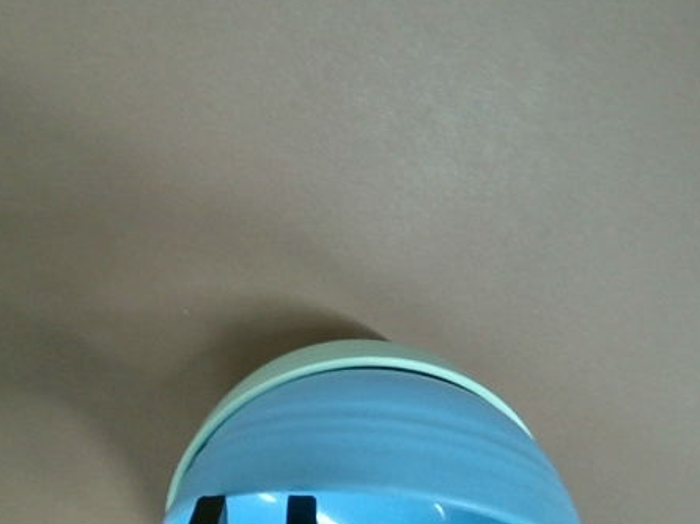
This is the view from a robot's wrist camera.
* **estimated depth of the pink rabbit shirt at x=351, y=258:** not in view
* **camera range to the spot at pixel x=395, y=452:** 160 mm
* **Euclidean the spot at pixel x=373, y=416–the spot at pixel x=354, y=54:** 132 mm
